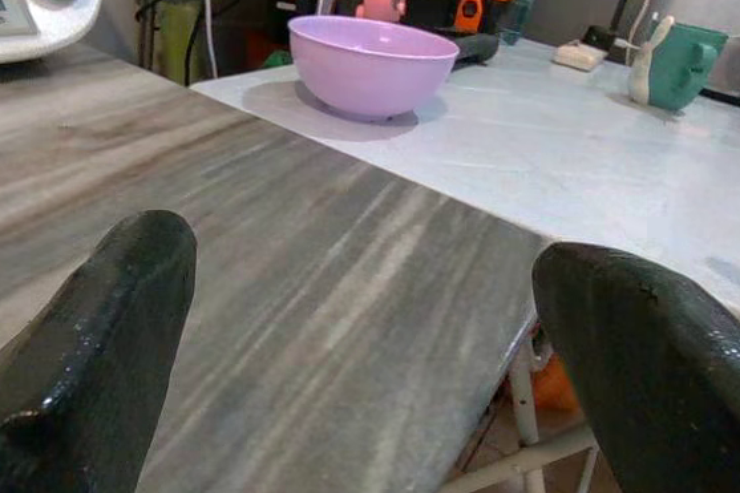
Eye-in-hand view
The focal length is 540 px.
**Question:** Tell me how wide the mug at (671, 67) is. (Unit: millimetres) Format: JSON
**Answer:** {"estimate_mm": 82}

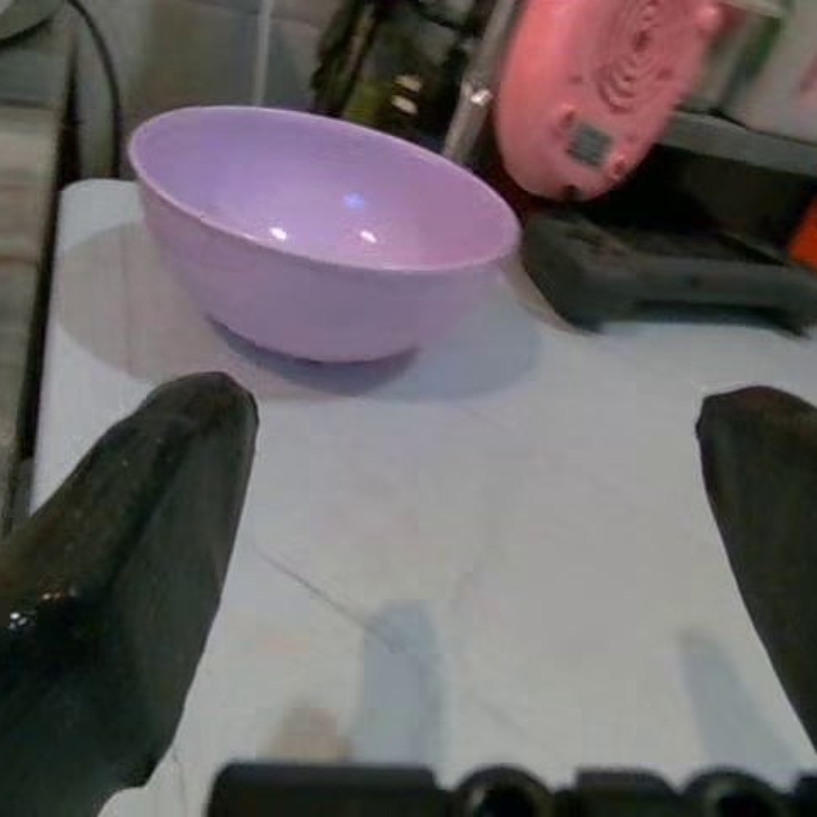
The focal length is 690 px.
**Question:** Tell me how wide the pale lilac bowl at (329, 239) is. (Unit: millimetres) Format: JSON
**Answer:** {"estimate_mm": 119}

